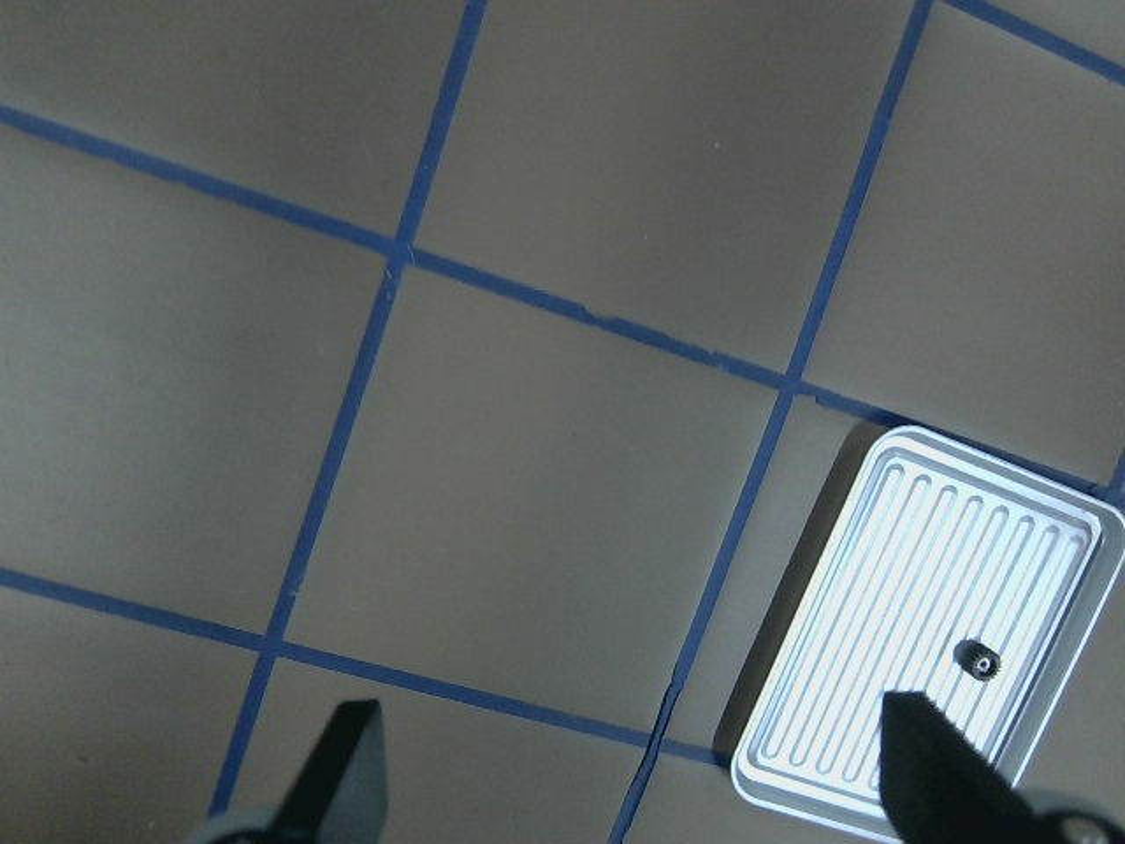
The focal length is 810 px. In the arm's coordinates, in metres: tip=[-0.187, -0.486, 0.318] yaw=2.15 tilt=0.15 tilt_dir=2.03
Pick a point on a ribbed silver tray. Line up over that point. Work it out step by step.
Ribbed silver tray: at (955, 545)
Going straight down, the gripper lands at: (506, 464)
Offset right in the image ≈ 0.282 m
Offset up in the image ≈ -0.064 m
Image right, in the arm's axes = (cos(yaw), sin(yaw)) = (cos(2.15), sin(2.15)) = (-0.547, 0.837)
Image up, in the arm's axes = (-sin(yaw), cos(yaw)) = (-0.837, -0.547)
Move = offset right × image right + offset up × image up = 0.282 × (-0.547, 0.837) + (-0.064) × (-0.837, -0.547) = (-0.101, 0.271) m
Goal = tip + move = (-0.187, -0.486) + (-0.101, 0.271) = (-0.288, -0.215) m
Length of the move = √((-0.101)² + 0.271²) = 0.289 m
Lined up before moving (within 0.02 m)? 0.289 ≥ 0.02, so no
